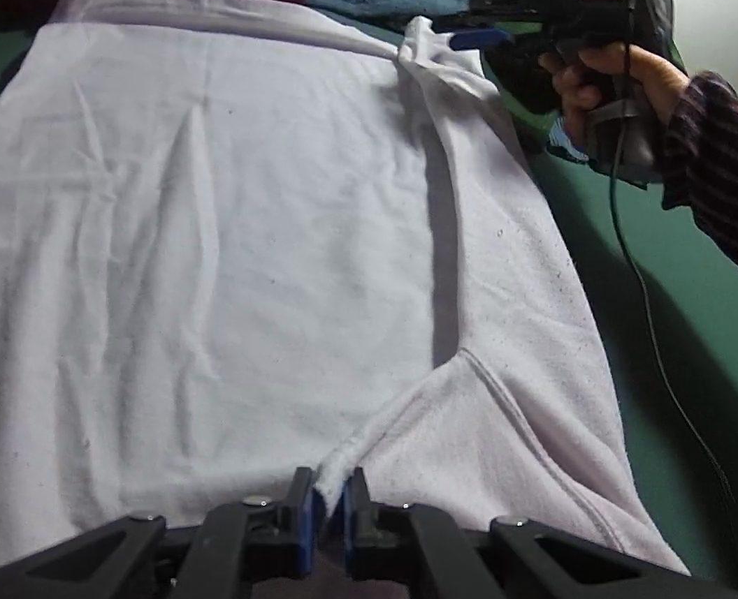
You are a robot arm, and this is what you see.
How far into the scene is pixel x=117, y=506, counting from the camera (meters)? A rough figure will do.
Close to 0.15 m.
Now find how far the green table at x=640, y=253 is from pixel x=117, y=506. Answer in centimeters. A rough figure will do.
It comes to 40 cm.
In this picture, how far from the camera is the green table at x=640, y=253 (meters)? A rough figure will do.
I'd estimate 0.38 m.
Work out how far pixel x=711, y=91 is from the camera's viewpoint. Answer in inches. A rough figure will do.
It's about 10 in away.
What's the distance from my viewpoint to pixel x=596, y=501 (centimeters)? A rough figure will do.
About 18 cm from the camera.
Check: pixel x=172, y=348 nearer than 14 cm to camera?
no
